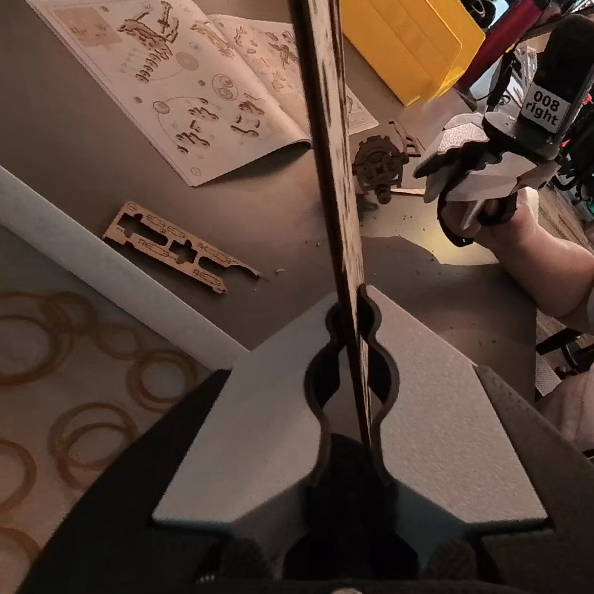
How far is the spot at pixel (x=202, y=498) to the spot at pixel (x=584, y=344), in mm?
3114 mm
the depth at the spot at pixel (x=202, y=498), in mm?
69 mm
Now find how far the spot at pixel (x=237, y=123) is from the spot at pixel (x=365, y=396). (Unit: mm)
258 mm
Guess how far the spot at pixel (x=237, y=123) is from the lens. (Unit: mm)
325 mm
depth of the spot at pixel (x=295, y=98)
(Unit: mm)
409 mm
the spot at pixel (x=27, y=324) further than 100 mm from cam
yes
